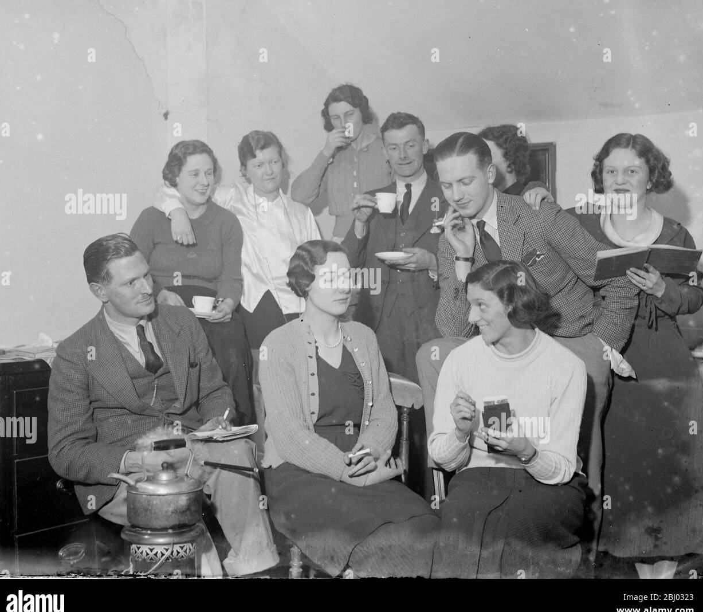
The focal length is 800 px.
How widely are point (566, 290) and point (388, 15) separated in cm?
143

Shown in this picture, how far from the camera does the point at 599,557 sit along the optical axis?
137 inches

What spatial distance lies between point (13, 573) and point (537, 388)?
2.34m

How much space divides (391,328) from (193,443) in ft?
3.20

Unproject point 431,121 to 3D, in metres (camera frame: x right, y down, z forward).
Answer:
(0.35, -0.80, 3.51)

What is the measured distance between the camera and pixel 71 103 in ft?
11.6

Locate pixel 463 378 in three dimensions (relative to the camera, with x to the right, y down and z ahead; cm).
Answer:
(45, 29, 325)

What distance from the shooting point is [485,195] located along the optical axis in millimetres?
3439

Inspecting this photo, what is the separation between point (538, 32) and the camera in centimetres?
351

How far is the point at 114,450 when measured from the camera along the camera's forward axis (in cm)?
316

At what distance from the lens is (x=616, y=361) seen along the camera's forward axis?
11.4 ft

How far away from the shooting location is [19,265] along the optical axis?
11.8ft

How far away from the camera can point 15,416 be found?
3331 millimetres

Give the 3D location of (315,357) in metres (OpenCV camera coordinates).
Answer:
(-0.15, 0.21, 3.28)

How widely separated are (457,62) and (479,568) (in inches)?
85.2

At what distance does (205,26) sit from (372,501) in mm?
2163

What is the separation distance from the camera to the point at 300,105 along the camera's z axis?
3.53 metres

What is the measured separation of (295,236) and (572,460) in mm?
1500
